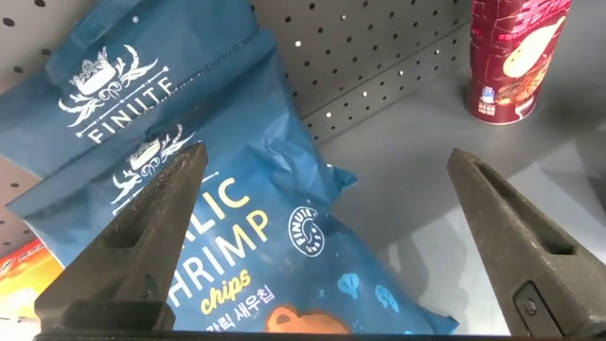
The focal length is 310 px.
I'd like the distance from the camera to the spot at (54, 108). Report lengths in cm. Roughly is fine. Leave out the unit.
17
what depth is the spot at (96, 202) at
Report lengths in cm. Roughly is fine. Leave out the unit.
18
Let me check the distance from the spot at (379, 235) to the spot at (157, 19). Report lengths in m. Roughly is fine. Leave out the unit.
0.25
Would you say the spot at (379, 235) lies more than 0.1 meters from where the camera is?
Yes.
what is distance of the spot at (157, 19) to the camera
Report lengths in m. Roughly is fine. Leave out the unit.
0.17
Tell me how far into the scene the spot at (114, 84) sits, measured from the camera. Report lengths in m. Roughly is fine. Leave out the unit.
0.18
